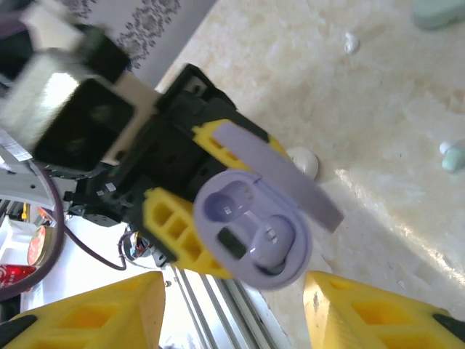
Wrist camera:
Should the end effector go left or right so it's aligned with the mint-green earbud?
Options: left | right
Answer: right
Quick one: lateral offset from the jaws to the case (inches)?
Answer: 0.3 inches right
